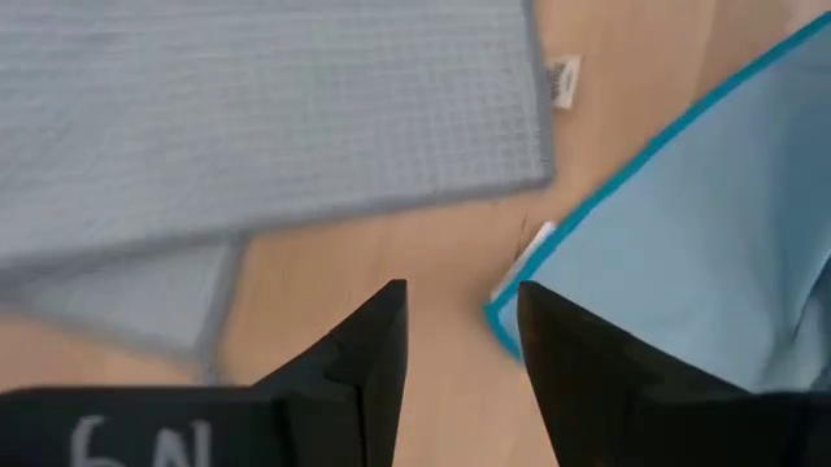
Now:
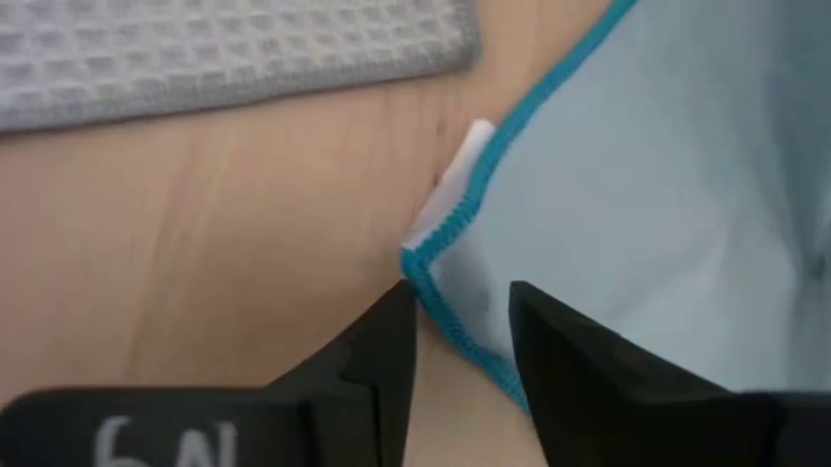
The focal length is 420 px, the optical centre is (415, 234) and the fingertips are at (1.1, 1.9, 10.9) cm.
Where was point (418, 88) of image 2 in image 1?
[513, 202]
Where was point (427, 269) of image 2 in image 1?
[498, 314]
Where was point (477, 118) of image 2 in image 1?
[546, 221]
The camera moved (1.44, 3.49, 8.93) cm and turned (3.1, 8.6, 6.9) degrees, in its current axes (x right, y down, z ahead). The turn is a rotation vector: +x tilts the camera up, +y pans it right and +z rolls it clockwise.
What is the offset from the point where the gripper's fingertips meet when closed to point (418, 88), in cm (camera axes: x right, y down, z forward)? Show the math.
Match in image 1: (513, 202)
Lens distortion: small
Without the rotation = (513, 202) rotated by (-3.1, -8.6, -6.9) degrees = (445, 218)
Shift in y = 218 − 88 = 130 px
Pixels from centre = 218 − 234 = -16 px
Depth = (focal length × move down − pixels from centre × move ahead) / shift = (420 × 3.49 − (-16) × 8.93) / 130 = (1465.8 − (-142.88)) / 130 = 1608.68 / 130 = 12.4 cm
Right of the camera = (x − centre x) × depth / focal length = (418 − 415) × 12.4 / 420 = 0.1 cm
Down from the camera = (y − centre y) × depth / focal length = (88 − 234) × 12.4 / 420 = -4.3 cm
From the fingertips = (right, down, depth) − fingertips = (0.1, -4.3, 12.4) − (1.1, 1.9, 10.9) = (-1.0, -6.2, 1.5) cm
Would the fingertips close on that exact spot? no
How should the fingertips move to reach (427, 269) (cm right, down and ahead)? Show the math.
Match in image 1: (498, 314)
Lens distortion: small
Without the rotation = (498, 314) rotated by (-3.1, -8.6, -6.9) degrees = (445, 329)
Shift in y = 329 − 269 = 60 px
Pixels from centre = 329 − 234 = 95 px
Depth = (focal length × move down − pixels from centre × move ahead) / shift = (420 × 3.49 − 95 × 8.93) / 60 = (1465.8 − 848.35) / 60 = 617.45 / 60 = 10.3 cm
Right of the camera = (x − centre x) × depth / focal length = (427 − 415) × 10.3 / 420 = 0.3 cm
Down from the camera = (y − centre y) × depth / focal length = (269 − 234) × 10.3 / 420 = 0.9 cm
From the fingertips = (right, down, depth) − fingertips = (0.3, 0.9, 10.3) − (1.1, 1.9, 10.9) = (-0.8, -1.0, -0.6) cm
Would the fingertips close on that exact spot? maybe
